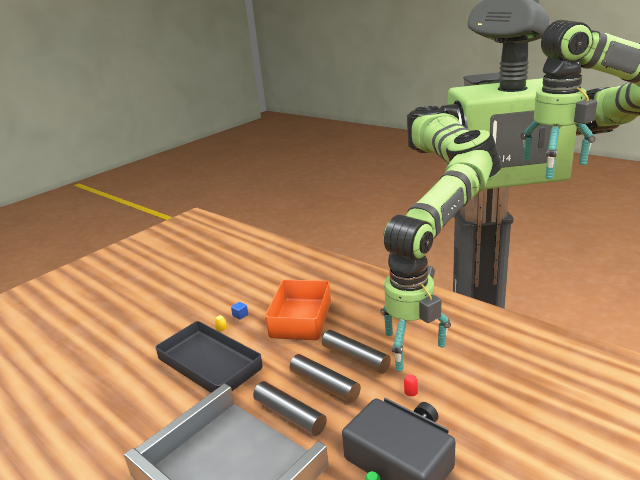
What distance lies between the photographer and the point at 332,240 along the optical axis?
3.542m

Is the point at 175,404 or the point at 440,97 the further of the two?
the point at 440,97

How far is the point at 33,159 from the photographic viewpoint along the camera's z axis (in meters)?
4.719

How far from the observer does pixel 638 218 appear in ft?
11.305

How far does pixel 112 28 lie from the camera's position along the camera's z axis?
195.39 inches

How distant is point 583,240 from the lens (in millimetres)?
3259

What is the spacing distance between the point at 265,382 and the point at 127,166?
469.5 cm

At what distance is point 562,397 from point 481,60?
14.170ft

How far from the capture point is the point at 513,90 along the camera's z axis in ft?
4.327

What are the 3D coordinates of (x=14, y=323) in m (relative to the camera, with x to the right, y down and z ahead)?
(-0.773, 0.211, 1.403)

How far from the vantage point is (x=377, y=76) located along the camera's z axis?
5.577 m

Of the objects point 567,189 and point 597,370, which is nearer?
point 597,370

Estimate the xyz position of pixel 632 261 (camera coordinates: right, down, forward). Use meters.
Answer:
(1.694, 0.117, 3.006)

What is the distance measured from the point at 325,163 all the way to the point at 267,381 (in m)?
3.887

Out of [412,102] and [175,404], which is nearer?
[175,404]

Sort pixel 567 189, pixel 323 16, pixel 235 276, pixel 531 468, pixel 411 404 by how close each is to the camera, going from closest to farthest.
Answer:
pixel 531 468 < pixel 411 404 < pixel 235 276 < pixel 567 189 < pixel 323 16

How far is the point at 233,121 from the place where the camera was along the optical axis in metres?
6.254

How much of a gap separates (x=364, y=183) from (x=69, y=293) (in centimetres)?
310.2

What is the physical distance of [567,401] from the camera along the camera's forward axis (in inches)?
39.59

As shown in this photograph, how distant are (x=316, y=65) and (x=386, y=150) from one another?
1.598 metres

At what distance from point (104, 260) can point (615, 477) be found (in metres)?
1.410

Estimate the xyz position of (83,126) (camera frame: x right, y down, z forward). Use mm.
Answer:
(-2122, -1018, 4976)

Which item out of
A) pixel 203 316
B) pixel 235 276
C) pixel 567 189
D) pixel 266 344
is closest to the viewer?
pixel 266 344
